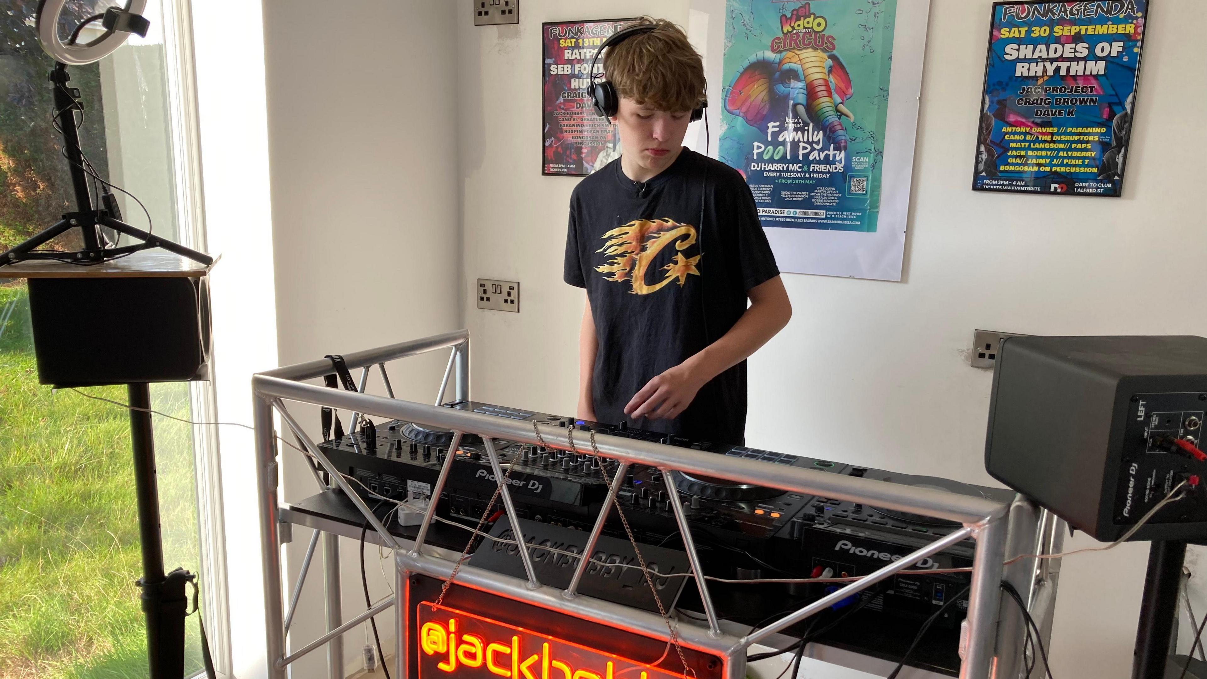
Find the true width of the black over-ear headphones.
0.2 m

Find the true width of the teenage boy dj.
0.4 m

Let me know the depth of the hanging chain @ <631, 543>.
1.5 m

